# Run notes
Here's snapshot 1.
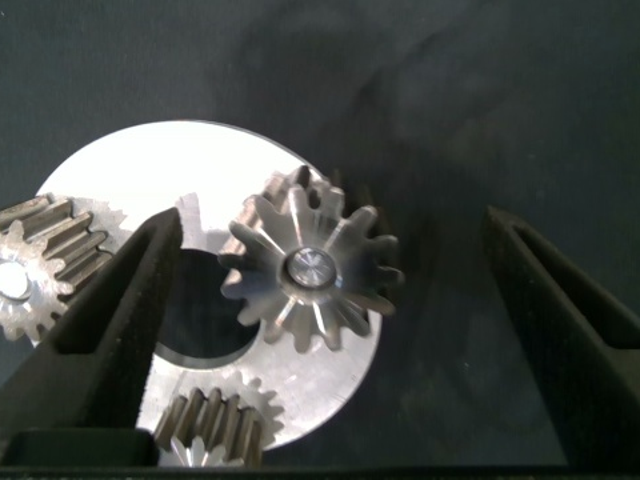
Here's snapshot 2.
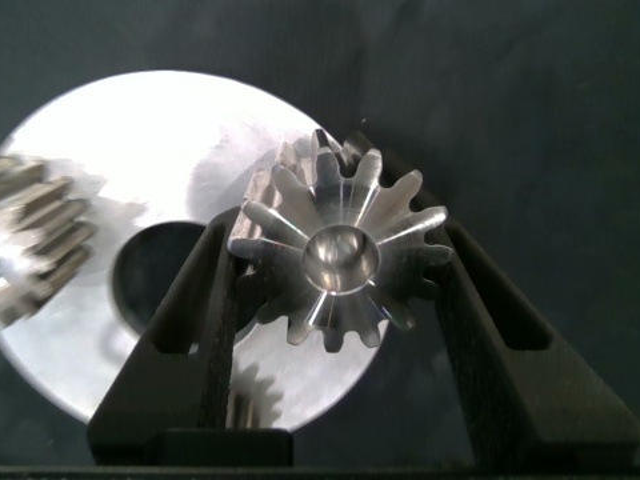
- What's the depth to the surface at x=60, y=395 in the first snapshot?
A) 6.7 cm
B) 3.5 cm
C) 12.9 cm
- A
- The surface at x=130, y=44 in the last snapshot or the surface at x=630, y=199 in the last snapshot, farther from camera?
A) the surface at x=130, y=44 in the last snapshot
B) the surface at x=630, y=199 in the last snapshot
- B
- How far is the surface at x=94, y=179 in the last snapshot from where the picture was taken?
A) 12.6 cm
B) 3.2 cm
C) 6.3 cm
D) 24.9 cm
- A
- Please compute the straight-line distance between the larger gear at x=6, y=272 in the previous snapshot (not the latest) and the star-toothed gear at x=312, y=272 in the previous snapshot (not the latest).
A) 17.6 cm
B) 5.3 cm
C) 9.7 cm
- C
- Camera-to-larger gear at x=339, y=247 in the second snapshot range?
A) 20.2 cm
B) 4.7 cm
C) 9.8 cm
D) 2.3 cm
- C
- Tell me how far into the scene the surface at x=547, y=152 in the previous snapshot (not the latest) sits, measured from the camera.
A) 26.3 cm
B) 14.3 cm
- B
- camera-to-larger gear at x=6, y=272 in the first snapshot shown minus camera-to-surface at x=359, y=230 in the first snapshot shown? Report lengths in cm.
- 2.2 cm
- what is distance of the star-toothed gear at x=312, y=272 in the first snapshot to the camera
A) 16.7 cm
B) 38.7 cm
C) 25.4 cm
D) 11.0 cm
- D
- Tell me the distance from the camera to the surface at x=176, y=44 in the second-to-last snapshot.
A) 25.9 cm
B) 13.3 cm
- B
